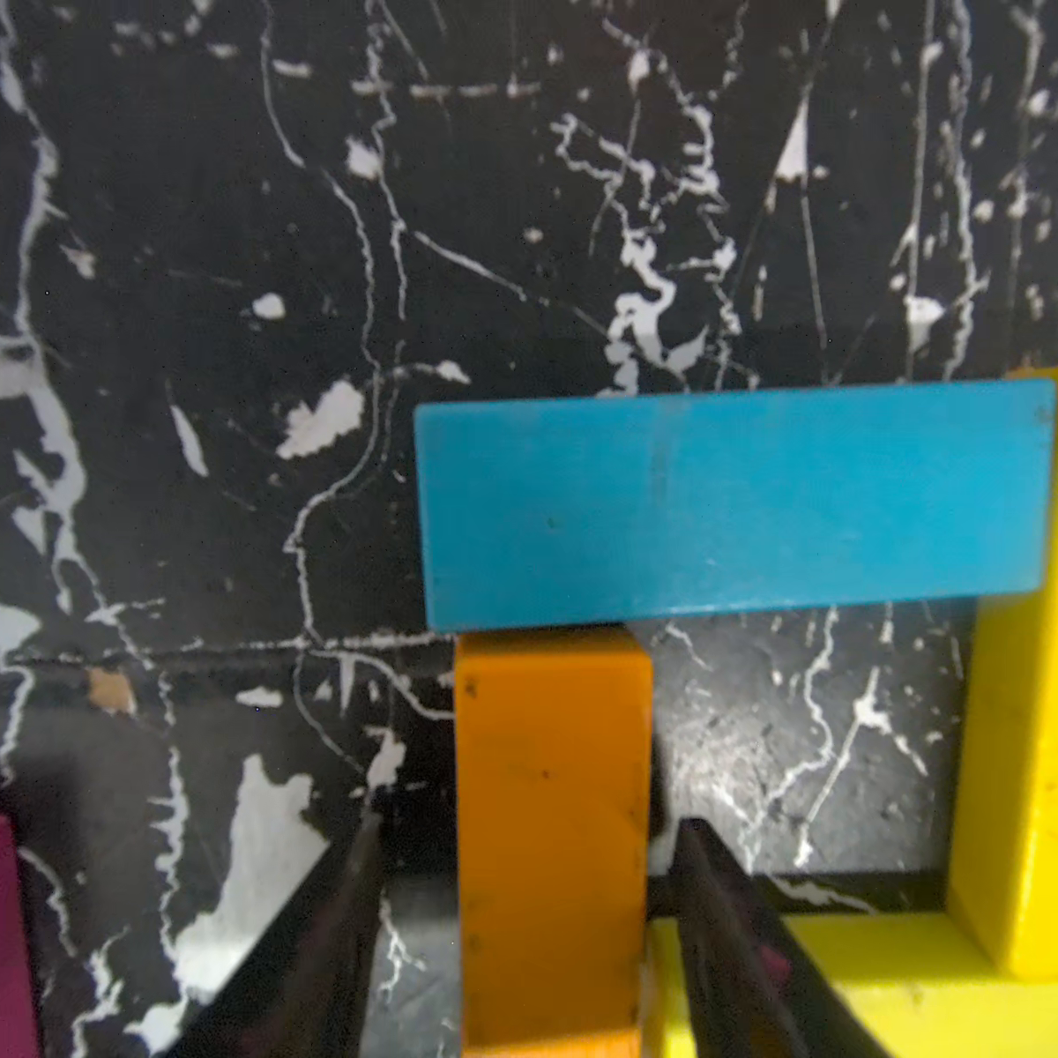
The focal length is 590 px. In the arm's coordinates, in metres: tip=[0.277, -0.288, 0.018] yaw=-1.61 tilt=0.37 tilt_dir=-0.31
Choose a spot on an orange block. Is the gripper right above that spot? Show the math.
Orange block: pixel (554, 824)
Spot straight below the gripper: (535, 852)
Error right in the image ≈ 0.003 m
Error up in the image ≈ 0.010 m
Image right, in the arm's axes = (cos(yaw), sin(yaw)) = (cos(-1.61), sin(-1.61)) = (-0.039, -0.999)
Image up, in the arm's axes = (-sin(yaw), cos(yaw)) = (0.999, -0.039)
Move = error right × image right + error up × image up = 0.003 × (-0.039, -0.999) + 0.010 × (0.999, -0.039) = (0.010, -0.003) m
New position = tip + move = (0.277, -0.288) + (0.010, -0.003) = (0.287, -0.291) m
Length of the move = √(0.010² + (-0.003)²) = 0.010 m
Lined up (within 0.02 m)? 0.010 < 0.02, so yes
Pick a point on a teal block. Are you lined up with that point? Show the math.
Teal block: pixel (732, 504)
Spot straight below the gripper: (535, 852)
Error right in the image ≈ 0.027 m
Error up in the image ≈ 0.053 m
Image right, in the arm's axes = (cos(yaw), sin(yaw)) = (cos(-1.61), sin(-1.61)) = (-0.039, -0.999)
Image up, in the arm's axes = (-sin(yaw), cos(yaw)) = (0.999, -0.039)
Move = error right × image right + error up × image up = 0.027 × (-0.039, -0.999) + 0.053 × (0.999, -0.039) = (0.052, -0.029) m
New position = tip + move = (0.277, -0.288) + (0.052, -0.029) = (0.329, -0.317) m
Length of the move = √(0.052² + (-0.029)²) = 0.060 m
Lined up (within 0.02 m)? 0.060 ≥ 0.02, so no
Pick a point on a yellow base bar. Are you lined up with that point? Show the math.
Yellow base bar: pixel (987, 1008)
Spot straight below the gripper: (535, 852)
Error right in the image ≈ 0.072 m
Error up in the image ≈ -0.023 m
Image right, in the arm's axes = (cos(yaw), sin(yaw)) = (cos(-1.61), sin(-1.61)) = (-0.039, -0.999)
Image up, in the arm's axes = (-sin(yaw), cos(yaw)) = (0.999, -0.039)
Move = error right × image right + error up × image up = 0.072 × (-0.039, -0.999) + (-0.023) × (0.999, -0.039) = (-0.026, -0.071) m
New position = tip + move = (0.277, -0.288) + (-0.026, -0.071) = (0.251, -0.359) m
Length of the move = √((-0.026)² + (-0.071)²) = 0.076 m
Lined up (within 0.02 m)? 0.076 ≥ 0.02, so no
